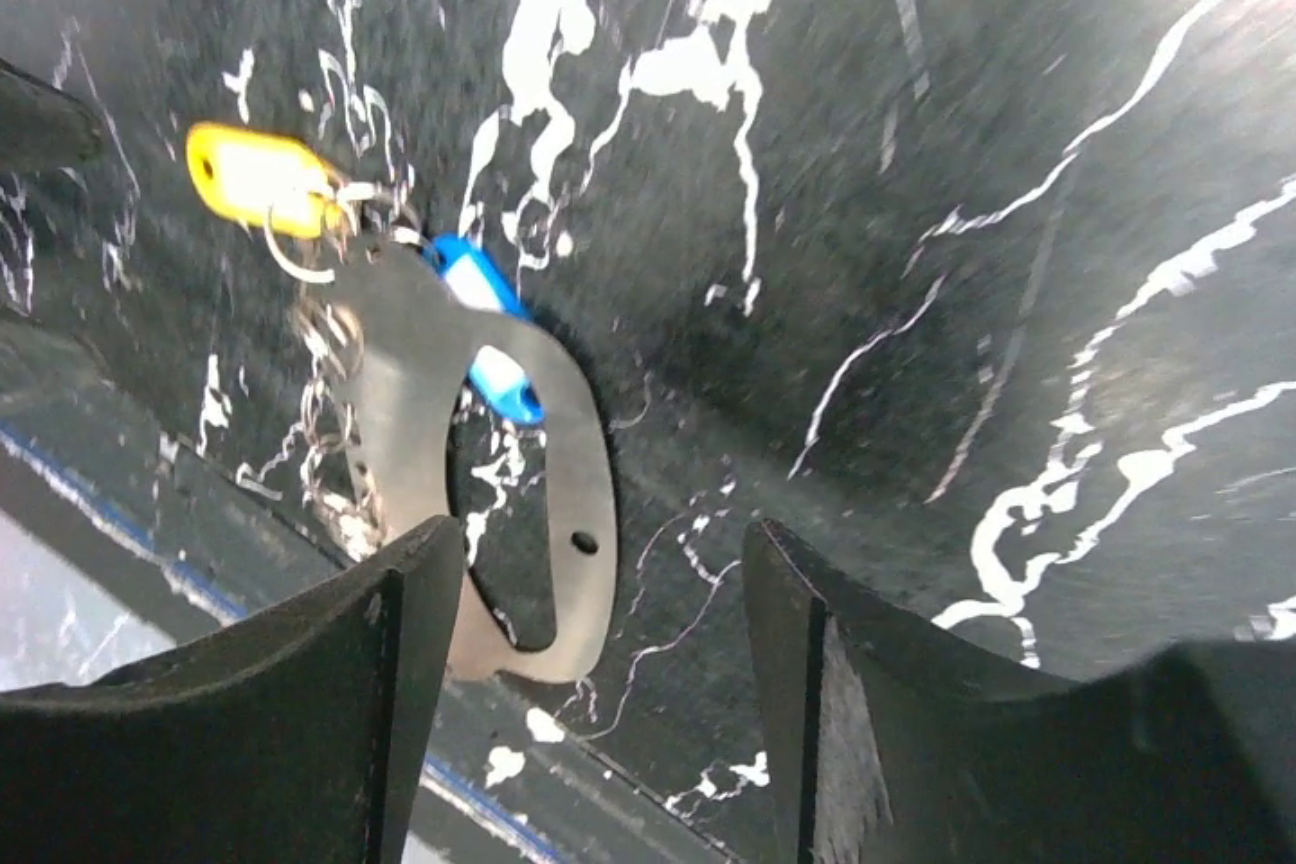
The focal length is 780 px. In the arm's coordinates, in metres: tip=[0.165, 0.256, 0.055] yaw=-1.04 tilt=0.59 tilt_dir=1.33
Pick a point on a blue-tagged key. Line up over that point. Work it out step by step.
Blue-tagged key: at (481, 288)
Where the gripper would land: (679, 441)
Error right in the image ≈ -0.050 m
Error up in the image ≈ 0.032 m
Image right, in the arm's axes = (cos(yaw), sin(yaw)) = (cos(-1.04), sin(-1.04)) = (0.506, -0.862)
Image up, in the arm's axes = (-sin(yaw), cos(yaw)) = (0.862, 0.506)
Move = error right * image right + error up * image up = -0.050 * (0.506, -0.862) + 0.032 * (0.862, 0.506) = (0.002, 0.059) m
Target = tip + move = (0.165, 0.256) + (0.002, 0.059) = (0.167, 0.315) m
Distance to move = sqrt(0.002^2 + 0.059^2) = 0.059 m
Lined up before moving (within 0.02 m)? 0.059 >= 0.02, so no
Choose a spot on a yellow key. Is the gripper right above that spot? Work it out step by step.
Yellow key: at (258, 175)
Where the gripper would land: (679, 441)
Error right in the image ≈ -0.111 m
Error up in the image ≈ 0.054 m
Image right, in the arm's axes = (cos(yaw), sin(yaw)) = (cos(-1.04), sin(-1.04)) = (0.506, -0.862)
Image up, in the arm's axes = (-sin(yaw), cos(yaw)) = (0.862, 0.506)
Move = error right * image right + error up * image up = -0.111 * (0.506, -0.862) + 0.054 * (0.862, 0.506) = (-0.010, 0.123) m
Target = tip + move = (0.165, 0.256) + (-0.010, 0.123) = (0.155, 0.379) m
Distance to move = sqrt((-0.010)^2 + 0.123^2) = 0.123 m
Lined up (within 0.02 m)? 0.123 >= 0.02, so no
